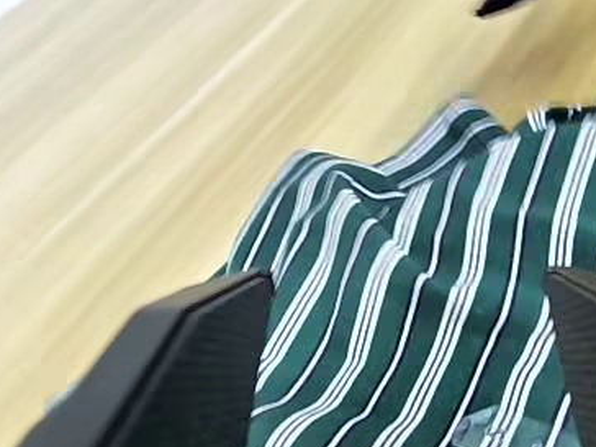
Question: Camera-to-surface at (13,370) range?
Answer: About 313 mm

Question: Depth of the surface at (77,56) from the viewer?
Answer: About 589 mm

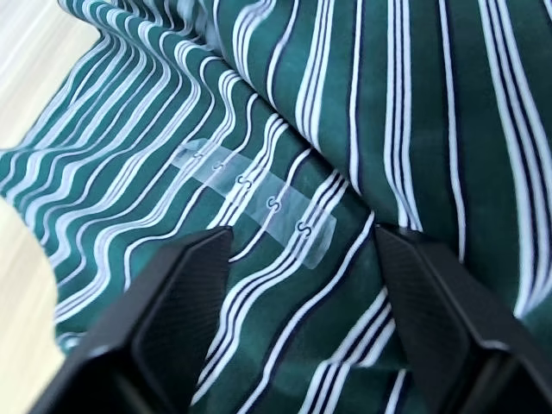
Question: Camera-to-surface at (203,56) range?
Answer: About 161 mm

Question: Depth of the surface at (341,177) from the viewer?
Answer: About 103 mm

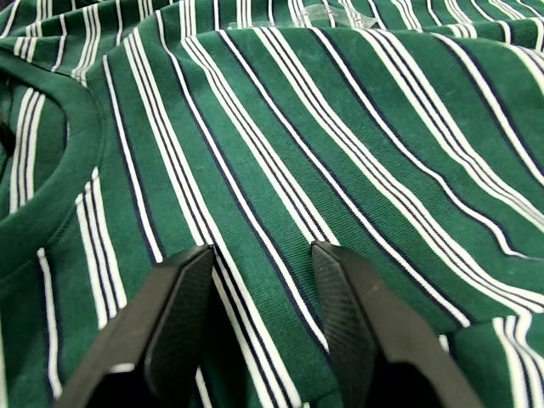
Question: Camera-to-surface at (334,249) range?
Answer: About 82 mm

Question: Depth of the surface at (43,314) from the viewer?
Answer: About 94 mm

